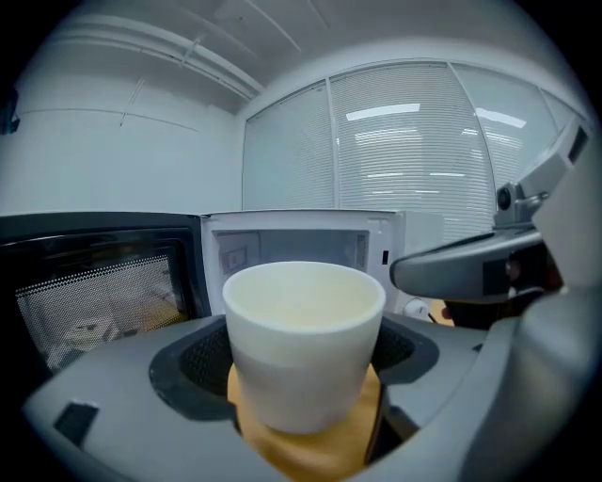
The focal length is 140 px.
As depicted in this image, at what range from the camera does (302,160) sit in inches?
45.19

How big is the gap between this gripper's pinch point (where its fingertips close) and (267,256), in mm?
437

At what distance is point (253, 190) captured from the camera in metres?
1.508

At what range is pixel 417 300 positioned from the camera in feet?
0.637

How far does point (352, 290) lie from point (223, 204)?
1942 mm

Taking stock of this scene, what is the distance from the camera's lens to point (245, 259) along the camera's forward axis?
463 mm

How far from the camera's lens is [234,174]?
1631 millimetres

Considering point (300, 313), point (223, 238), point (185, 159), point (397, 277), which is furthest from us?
point (185, 159)

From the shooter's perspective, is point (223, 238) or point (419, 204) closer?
point (223, 238)

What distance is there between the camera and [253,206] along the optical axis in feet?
5.031

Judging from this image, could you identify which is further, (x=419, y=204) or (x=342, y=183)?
(x=342, y=183)

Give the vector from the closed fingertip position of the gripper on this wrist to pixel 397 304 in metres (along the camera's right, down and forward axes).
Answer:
(0.160, 0.056, 0.099)

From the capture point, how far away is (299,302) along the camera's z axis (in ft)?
0.372

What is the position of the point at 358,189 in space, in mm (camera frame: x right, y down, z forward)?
(406, -367, 923)

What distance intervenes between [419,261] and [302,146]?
1.367 metres

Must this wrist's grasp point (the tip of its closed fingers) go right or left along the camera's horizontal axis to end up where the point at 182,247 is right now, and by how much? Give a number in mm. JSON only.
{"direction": "left", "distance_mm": 208}

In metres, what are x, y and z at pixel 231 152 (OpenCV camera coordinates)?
(-0.955, -1.244, 1.658)

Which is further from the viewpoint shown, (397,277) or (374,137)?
(374,137)

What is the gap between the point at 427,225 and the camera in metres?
0.179

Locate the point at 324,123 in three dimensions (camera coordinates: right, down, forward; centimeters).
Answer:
(19.5, -100.1, 99.0)

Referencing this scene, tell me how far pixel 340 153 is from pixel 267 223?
3.357 feet

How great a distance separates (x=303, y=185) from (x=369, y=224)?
1.060 m

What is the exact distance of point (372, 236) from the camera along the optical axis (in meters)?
0.222

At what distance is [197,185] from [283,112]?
4.136ft

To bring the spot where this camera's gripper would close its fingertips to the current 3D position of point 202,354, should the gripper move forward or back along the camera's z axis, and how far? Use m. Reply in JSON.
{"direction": "back", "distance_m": 0.051}

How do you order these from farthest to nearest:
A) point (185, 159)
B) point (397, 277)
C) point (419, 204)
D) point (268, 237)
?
point (185, 159) → point (419, 204) → point (268, 237) → point (397, 277)

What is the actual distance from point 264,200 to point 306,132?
78.1 cm
